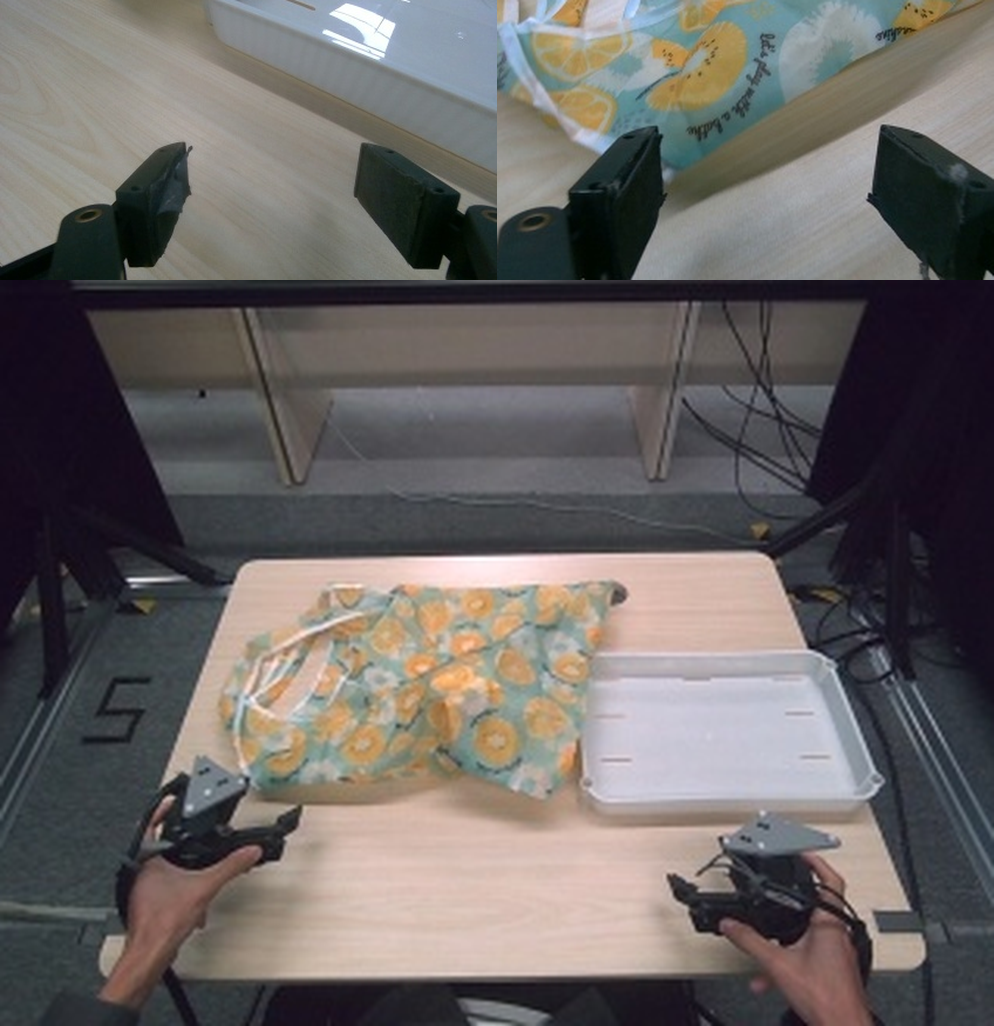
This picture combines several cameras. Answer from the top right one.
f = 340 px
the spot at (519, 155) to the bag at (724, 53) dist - 11 centimetres
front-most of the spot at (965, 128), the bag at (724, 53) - the bag at (724, 53)
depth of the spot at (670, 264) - 13 centimetres
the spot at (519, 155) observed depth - 16 centimetres
